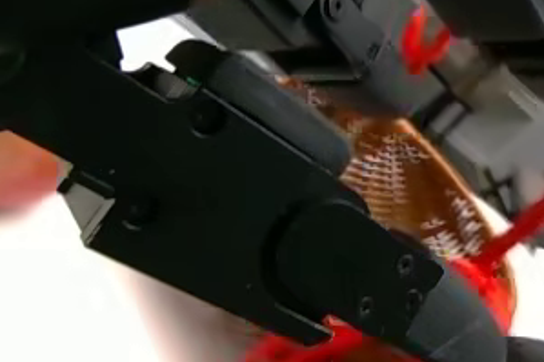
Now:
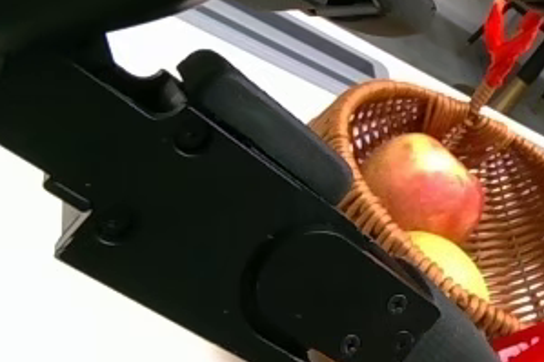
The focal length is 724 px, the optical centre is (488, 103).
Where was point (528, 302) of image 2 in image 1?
hidden
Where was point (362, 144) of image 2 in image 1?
hidden
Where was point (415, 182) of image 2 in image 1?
hidden
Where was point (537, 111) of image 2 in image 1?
hidden
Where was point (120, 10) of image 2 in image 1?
on the gripper
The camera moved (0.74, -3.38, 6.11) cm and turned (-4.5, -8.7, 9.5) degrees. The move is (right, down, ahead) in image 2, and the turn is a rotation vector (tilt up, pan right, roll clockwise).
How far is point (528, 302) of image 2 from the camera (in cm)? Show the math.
Same point in image 1: hidden, so can't triangulate
Depth by eye ≈ 39.8 cm
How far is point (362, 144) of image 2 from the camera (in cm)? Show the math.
Same point in image 1: hidden, so can't triangulate
Depth by eye ≈ 33.6 cm
